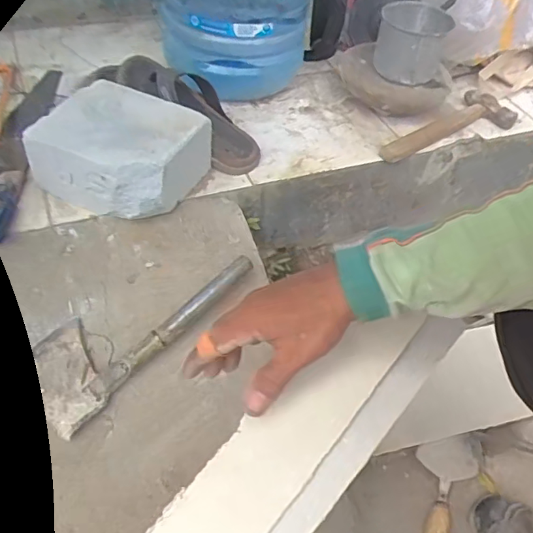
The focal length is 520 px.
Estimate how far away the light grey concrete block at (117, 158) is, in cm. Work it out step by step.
Edge pixels: (23, 146), (210, 146)
Real size ≈ 27.7 cm
Apparent size = 210 - 23 = 187 px
Depth = focal length * real size / apparent size = 520 * 27.7 / 187 = 77.0 cm
